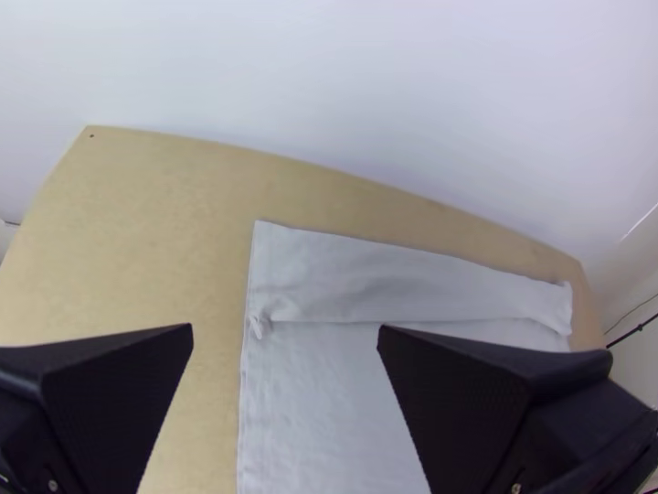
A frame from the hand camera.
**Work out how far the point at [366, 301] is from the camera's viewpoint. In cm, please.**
About 36.8 cm from the camera.

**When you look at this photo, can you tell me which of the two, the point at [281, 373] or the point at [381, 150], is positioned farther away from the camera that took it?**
The point at [381, 150] sits farther back.

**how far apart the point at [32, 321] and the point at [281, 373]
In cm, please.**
Estimated: 26.1 cm.

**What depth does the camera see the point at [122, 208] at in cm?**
Looks like 31.1 cm.

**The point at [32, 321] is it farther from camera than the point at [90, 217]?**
No.

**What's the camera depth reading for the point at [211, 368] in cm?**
26.1 cm, roughly.

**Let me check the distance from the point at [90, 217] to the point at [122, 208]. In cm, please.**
It's about 4.2 cm.

